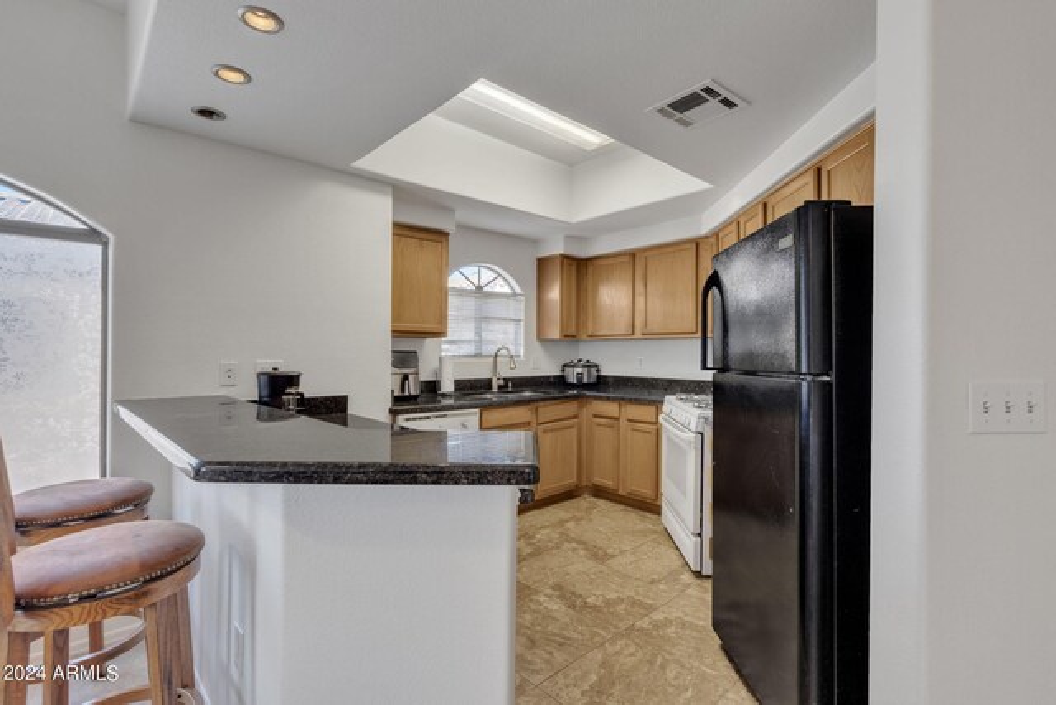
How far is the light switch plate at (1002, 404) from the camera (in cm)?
109.8
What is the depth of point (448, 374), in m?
3.93
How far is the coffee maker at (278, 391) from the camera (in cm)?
241.6
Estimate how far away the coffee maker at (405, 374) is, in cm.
359.8
